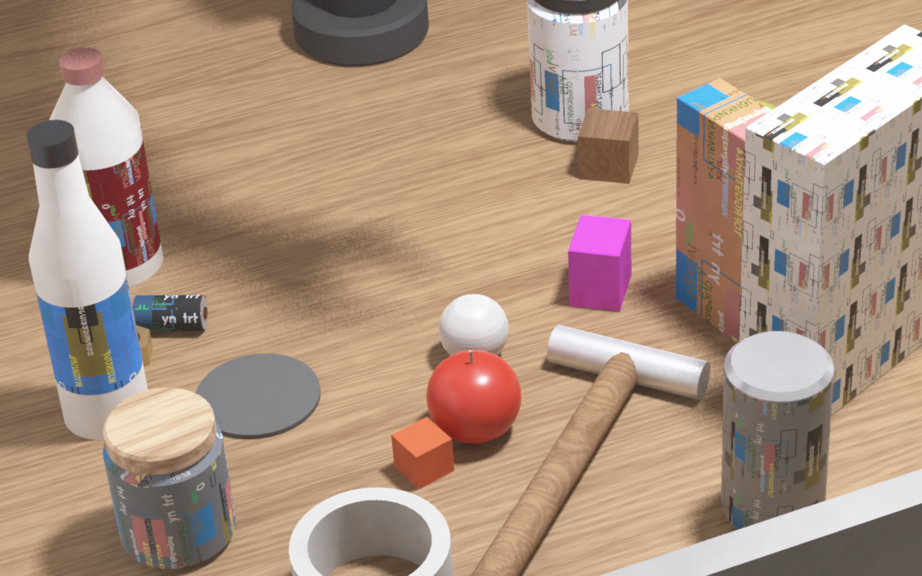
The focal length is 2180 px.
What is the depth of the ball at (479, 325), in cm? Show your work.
True span ≈ 4.8 cm
Endpoints: (439, 325), (508, 325)
Span in the image = 508 - 439 = 69 px
Distance = focal length * true span / span in the image = 2180 * 4.8 / 69 = 151.7 cm
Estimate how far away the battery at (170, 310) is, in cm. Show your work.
True span ≈ 2.5 cm
Endpoints: (170, 295), (170, 330)
Span in the image = 330 - 295 = 35 px
Distance = focal length * true span / span in the image = 2180 * 2.5 / 35 = 155.7 cm
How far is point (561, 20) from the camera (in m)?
1.668
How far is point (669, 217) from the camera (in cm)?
165.3
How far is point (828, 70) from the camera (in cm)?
180.3
